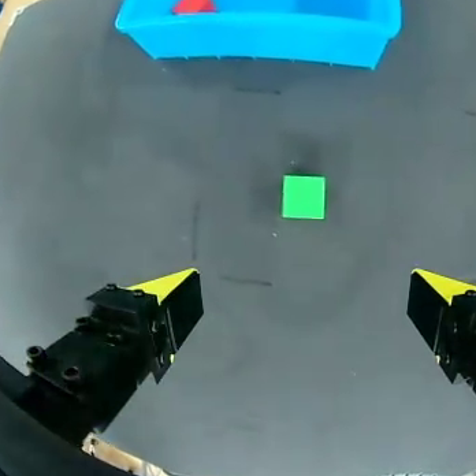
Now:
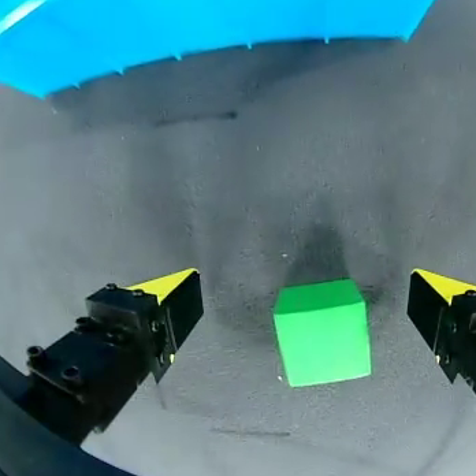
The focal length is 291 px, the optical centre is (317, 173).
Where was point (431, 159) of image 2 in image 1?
[371, 129]
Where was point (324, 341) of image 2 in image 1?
[304, 189]
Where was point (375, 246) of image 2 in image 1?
[336, 164]
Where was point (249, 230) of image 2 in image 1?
[277, 146]
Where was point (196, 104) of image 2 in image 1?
[260, 84]
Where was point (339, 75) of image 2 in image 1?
[333, 83]
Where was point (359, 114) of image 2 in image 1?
[338, 102]
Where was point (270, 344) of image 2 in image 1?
[274, 207]
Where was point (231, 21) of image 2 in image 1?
[286, 48]
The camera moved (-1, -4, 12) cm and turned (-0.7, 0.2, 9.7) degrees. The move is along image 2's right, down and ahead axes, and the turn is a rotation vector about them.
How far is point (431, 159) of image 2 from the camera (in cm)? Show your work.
Match in image 1: (371, 129)
Lens distortion: too large to triangulate
Depth by eye ~ 11.1 cm
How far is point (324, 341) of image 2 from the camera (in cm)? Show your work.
Match in image 1: (304, 189)
Lens distortion: too large to triangulate
Depth by eye ~ 7.5 cm
